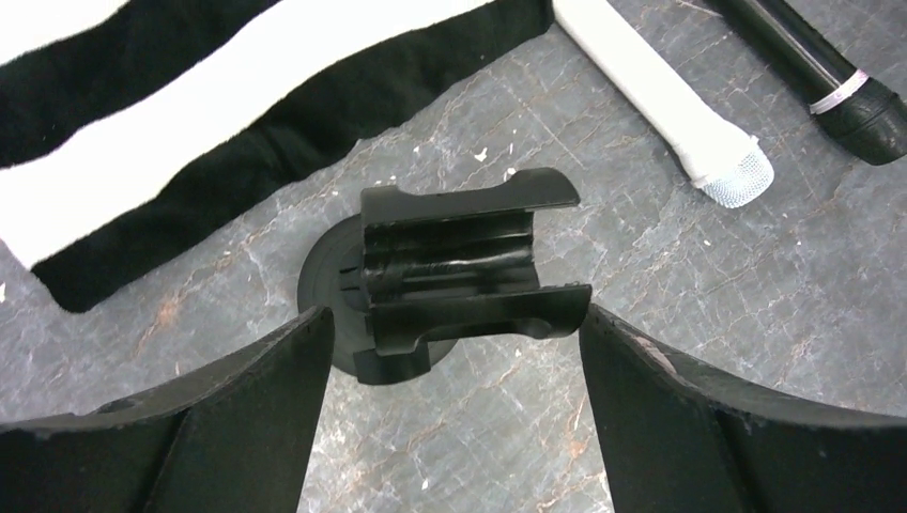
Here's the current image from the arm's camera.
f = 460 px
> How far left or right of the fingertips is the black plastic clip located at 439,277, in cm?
0.5 cm to the left
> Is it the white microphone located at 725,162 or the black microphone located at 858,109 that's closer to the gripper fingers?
The white microphone
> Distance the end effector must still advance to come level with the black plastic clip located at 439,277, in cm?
1.6 cm
